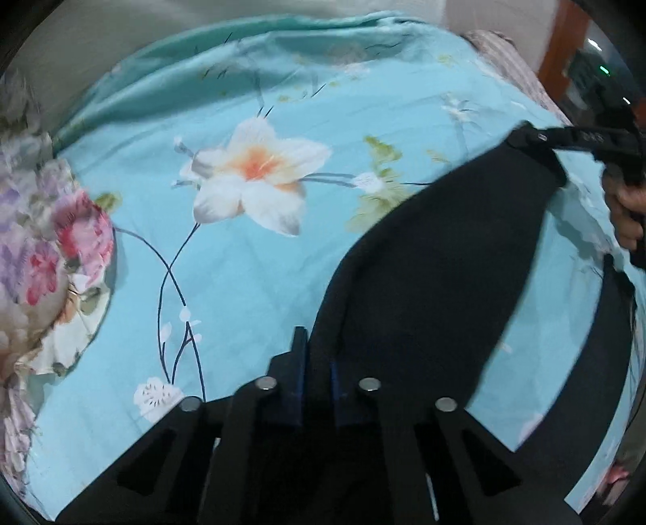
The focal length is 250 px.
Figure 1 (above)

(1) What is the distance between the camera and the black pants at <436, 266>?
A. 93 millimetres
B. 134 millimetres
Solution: B
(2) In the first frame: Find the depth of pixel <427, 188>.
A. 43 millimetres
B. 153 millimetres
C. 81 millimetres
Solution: B
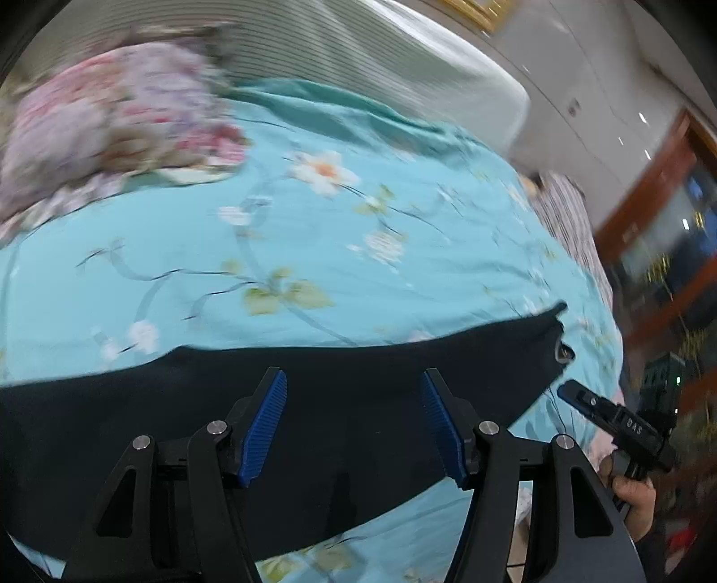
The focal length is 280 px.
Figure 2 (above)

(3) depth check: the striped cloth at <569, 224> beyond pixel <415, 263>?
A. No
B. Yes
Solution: B
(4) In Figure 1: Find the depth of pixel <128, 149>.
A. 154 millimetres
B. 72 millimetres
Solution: A
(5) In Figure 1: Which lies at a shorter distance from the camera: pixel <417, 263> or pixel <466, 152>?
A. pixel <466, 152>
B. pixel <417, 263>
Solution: B
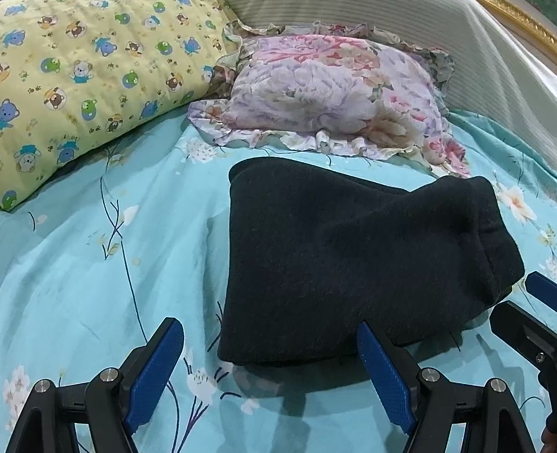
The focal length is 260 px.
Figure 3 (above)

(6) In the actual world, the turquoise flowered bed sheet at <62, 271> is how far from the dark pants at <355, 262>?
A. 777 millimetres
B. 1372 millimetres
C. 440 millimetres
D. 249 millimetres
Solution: D
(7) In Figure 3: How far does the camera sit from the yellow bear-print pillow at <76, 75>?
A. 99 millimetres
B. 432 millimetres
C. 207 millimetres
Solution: C
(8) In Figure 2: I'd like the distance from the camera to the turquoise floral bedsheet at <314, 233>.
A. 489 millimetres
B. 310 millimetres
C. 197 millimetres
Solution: B
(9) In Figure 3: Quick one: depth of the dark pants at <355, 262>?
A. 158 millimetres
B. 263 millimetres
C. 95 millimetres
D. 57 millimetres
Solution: A
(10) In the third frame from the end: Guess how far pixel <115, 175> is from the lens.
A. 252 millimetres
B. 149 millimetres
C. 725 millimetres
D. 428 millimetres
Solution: B
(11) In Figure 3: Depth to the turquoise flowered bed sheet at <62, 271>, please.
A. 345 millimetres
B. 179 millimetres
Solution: B
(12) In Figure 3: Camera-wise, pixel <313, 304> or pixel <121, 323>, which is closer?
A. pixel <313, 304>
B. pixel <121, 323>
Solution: A
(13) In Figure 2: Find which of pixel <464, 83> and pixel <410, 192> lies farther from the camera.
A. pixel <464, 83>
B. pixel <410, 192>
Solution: A
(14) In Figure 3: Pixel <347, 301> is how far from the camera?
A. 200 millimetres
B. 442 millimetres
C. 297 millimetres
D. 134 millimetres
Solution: D
